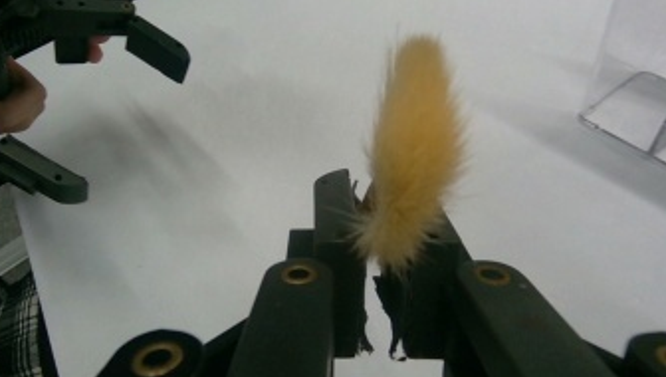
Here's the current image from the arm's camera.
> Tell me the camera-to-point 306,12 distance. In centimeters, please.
Approx. 38cm.
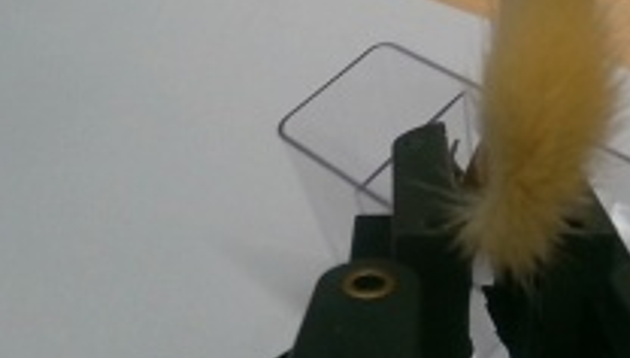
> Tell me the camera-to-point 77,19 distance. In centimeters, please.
Approx. 52cm.
